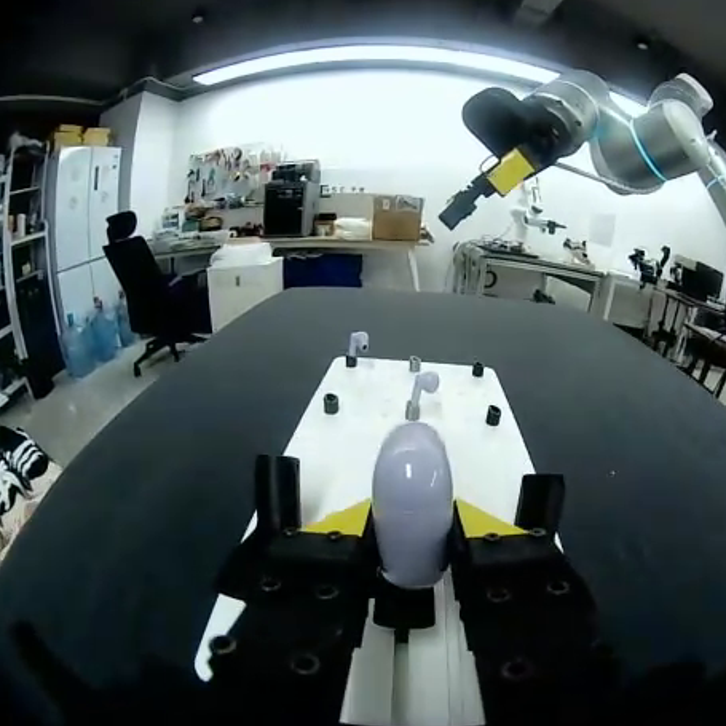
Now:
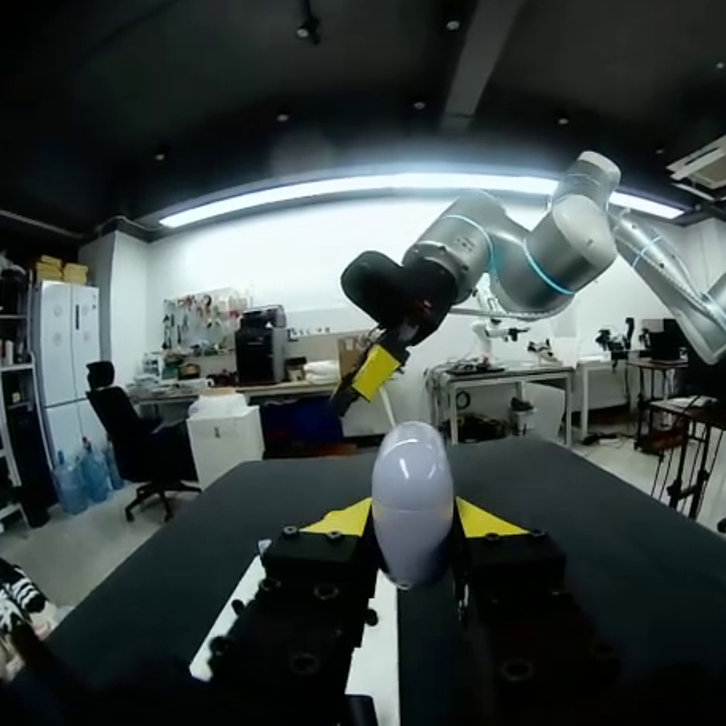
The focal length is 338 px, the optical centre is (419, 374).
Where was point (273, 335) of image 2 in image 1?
[306, 189]
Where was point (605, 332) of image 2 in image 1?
[640, 252]
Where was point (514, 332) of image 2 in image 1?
[552, 226]
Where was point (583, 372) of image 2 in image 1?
[610, 283]
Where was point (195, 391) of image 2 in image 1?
[217, 242]
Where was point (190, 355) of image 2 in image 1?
[214, 207]
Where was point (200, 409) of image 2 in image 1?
[222, 257]
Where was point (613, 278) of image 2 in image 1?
[658, 205]
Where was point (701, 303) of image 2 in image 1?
out of view
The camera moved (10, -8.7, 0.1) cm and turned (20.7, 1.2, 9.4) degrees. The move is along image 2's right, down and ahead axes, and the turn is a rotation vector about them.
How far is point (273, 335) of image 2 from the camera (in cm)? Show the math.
In image 1: (306, 189)
Lens distortion: too large to triangulate
Depth ≈ 255.4 cm
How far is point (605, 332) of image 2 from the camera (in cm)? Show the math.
In image 1: (640, 252)
Lens distortion: too large to triangulate
Depth ≈ 276.1 cm
